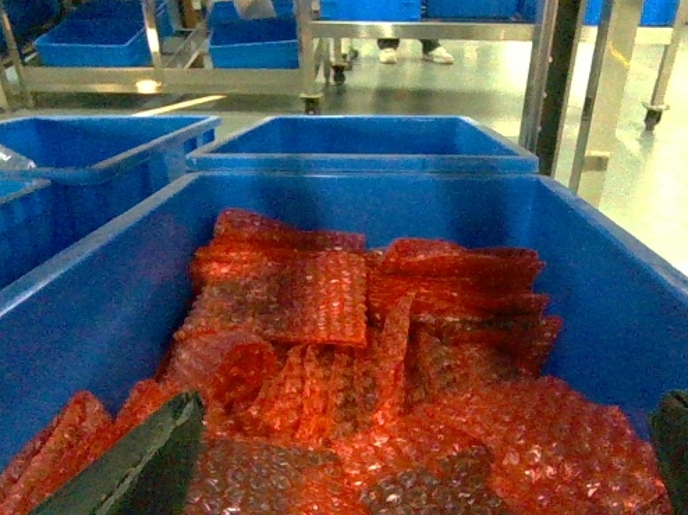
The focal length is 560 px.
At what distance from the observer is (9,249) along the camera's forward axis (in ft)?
1.578

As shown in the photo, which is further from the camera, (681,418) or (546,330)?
(546,330)

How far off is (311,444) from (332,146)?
29.81 inches

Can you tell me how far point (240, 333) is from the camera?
1.196 feet

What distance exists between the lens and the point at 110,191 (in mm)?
608

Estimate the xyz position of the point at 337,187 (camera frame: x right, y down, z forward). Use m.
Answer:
(-0.006, -0.067, 0.543)

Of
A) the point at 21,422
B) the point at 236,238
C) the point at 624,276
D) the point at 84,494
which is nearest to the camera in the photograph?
the point at 84,494

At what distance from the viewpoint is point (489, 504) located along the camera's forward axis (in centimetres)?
23.4

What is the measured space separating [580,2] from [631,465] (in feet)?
2.146

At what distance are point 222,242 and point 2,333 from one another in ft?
0.834

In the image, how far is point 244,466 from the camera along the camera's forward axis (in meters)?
0.258

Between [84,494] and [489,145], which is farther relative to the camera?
[489,145]

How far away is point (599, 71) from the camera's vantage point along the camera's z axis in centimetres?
73.9

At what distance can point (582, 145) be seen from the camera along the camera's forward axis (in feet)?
2.581

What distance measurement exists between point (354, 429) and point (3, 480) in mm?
165

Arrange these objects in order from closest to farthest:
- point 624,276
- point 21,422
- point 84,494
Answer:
point 84,494 → point 21,422 → point 624,276

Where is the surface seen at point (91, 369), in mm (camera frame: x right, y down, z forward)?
(-145, 65, 326)

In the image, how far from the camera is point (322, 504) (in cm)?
24.5

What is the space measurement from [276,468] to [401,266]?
23.0cm

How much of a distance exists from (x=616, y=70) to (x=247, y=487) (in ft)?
2.359

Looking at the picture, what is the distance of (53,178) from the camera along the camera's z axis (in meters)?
0.554

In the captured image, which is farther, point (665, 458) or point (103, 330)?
point (103, 330)

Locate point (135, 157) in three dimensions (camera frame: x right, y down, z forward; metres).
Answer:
(-0.237, -0.113, 0.656)
